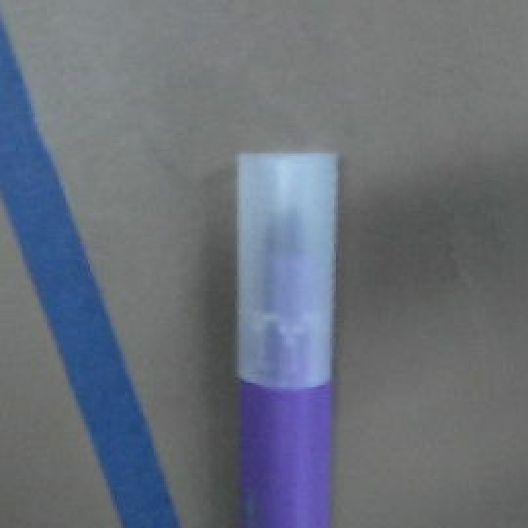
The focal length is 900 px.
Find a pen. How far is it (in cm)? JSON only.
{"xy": [286, 190], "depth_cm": 14.2}
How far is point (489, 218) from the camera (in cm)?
14.6
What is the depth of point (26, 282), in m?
0.15
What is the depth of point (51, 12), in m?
0.14
